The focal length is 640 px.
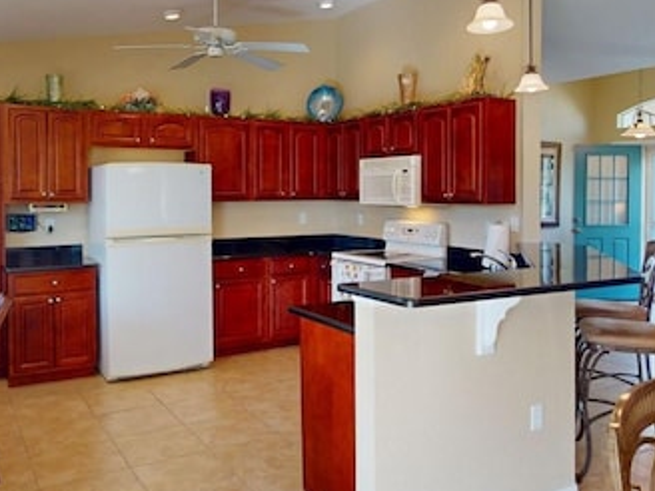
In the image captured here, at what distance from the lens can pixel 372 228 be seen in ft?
21.4

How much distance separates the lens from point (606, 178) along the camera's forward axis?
807 centimetres

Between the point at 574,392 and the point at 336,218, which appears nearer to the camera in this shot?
the point at 574,392

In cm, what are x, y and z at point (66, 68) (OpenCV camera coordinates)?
(-225, -153, 541)

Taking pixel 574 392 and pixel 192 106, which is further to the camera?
pixel 192 106

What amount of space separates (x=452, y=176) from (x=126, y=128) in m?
2.74

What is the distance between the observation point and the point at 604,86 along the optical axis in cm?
809

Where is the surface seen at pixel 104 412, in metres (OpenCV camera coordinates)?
(-1.51, 1.12, 4.43)

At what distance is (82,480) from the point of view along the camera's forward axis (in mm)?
3400

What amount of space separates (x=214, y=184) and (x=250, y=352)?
158cm

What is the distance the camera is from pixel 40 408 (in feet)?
14.8

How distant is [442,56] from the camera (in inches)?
204

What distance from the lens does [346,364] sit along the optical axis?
272 centimetres

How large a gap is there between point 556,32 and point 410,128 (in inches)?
68.6

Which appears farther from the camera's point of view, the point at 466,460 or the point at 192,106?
the point at 192,106

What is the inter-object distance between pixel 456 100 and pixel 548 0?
1.20m

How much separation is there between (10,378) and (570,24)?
5409 mm

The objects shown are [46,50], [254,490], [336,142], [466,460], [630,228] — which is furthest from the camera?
[630,228]

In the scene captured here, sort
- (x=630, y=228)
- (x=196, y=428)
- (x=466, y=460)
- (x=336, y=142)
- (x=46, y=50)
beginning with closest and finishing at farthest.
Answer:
(x=466, y=460), (x=196, y=428), (x=46, y=50), (x=336, y=142), (x=630, y=228)

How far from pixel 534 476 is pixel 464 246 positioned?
2.50 metres

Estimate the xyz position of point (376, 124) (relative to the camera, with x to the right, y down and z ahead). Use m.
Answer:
(0.43, -1.08, 5.67)

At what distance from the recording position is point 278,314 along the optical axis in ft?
20.1

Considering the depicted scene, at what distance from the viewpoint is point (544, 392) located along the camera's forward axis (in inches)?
118
